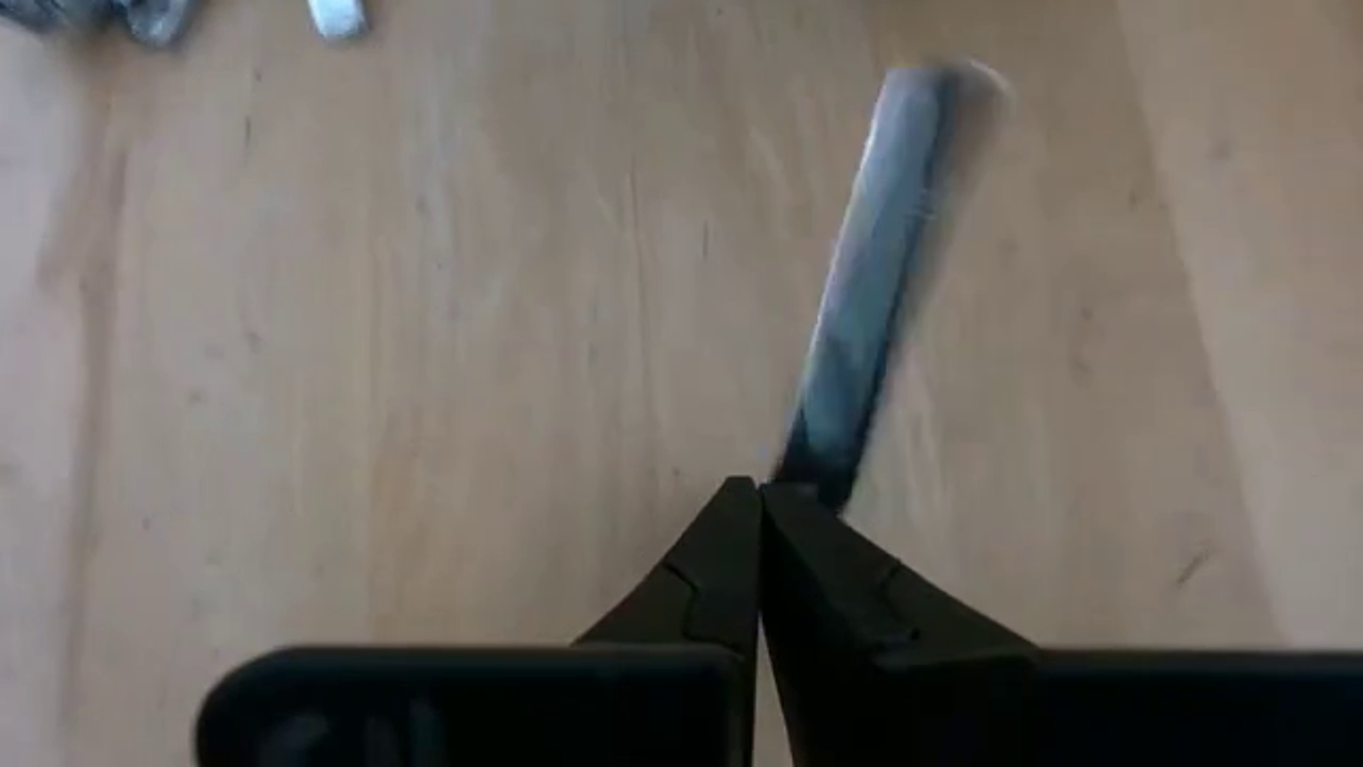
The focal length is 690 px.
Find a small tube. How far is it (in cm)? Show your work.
Position in the image: (869, 299)
Edge pixels: (830, 270), (905, 292)
Apparent span = sqrt((905 - 830)**2 + (292 - 270)**2) = 78 px
Real span ~ 1.3 cm
Distance from the camera = focal length * real span / apparent span = 690 * 1.3 / 78 = 11.5 cm
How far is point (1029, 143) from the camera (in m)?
0.125
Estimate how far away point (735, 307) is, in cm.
11.9
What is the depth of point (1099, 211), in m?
0.123
